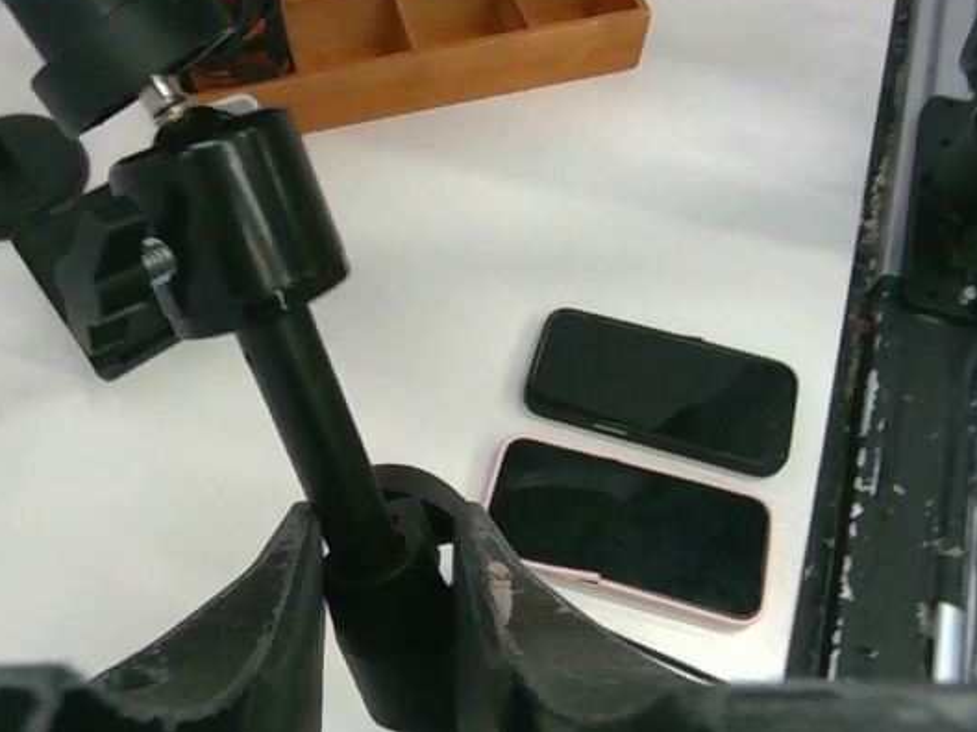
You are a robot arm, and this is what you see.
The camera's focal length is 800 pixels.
The ball joint near [234, 219] to the right of fingertips? Yes or no? no
Can you tell me which way the gripper should slide sideways to line up with the thin pole near [321, 418]? left
To be placed on the thin pole near [321, 418], does the ball joint near [234, 219] have to go down or up in the frame? down
